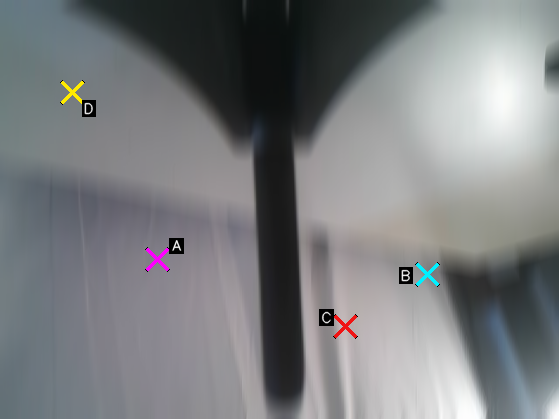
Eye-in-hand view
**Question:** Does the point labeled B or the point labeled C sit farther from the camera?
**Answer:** the point labeled B

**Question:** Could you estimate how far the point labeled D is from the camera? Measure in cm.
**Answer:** 52 cm

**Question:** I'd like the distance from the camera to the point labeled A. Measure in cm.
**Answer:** 89 cm

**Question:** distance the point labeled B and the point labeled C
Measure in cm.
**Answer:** 104 cm

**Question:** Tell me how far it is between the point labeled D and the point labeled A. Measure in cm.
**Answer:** 43 cm

